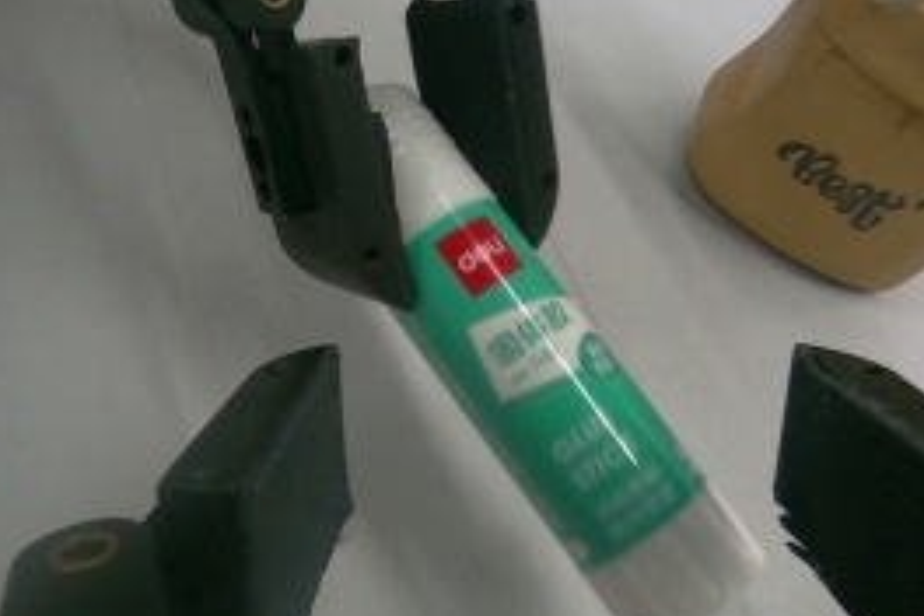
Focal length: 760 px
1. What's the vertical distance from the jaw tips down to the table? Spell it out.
two inches
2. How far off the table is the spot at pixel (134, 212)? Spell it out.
zero inches
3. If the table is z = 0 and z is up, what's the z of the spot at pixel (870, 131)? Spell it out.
two inches
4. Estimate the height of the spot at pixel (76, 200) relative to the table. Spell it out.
zero inches
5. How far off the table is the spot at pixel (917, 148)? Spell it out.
two inches
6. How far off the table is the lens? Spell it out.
six inches
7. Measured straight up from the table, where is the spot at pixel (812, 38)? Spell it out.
two inches
